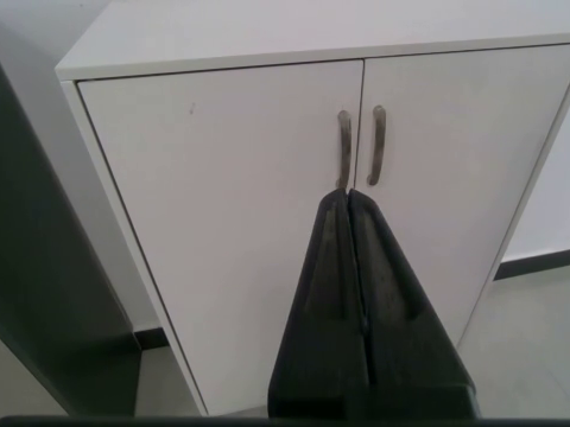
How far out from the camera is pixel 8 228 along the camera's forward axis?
0.515 meters

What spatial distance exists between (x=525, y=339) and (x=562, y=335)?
0.355 feet

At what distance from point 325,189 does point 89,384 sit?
0.539 meters

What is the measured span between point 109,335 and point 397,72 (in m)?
0.722

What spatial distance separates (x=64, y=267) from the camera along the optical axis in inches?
25.44

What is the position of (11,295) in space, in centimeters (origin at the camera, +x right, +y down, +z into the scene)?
(-33.2, 10.1, 49.6)

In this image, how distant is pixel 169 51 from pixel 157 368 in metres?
0.812

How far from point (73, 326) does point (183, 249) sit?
0.323m

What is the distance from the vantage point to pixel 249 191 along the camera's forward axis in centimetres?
41.9

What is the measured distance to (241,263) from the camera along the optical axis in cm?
48.6

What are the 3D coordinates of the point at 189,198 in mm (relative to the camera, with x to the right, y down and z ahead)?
(-98, -15, 412)

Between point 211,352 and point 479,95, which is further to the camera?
point 211,352

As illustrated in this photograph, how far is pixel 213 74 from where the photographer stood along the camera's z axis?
33.6cm

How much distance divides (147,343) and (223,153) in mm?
736

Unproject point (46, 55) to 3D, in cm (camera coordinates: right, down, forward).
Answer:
(-32.0, -21.4, 55.1)

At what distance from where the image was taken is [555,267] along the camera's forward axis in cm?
110.1

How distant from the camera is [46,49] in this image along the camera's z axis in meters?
0.547

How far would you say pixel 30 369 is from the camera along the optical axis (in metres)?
0.533

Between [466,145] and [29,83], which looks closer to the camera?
[466,145]

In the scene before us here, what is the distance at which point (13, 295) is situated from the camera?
0.501 metres

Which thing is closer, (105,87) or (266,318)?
(105,87)
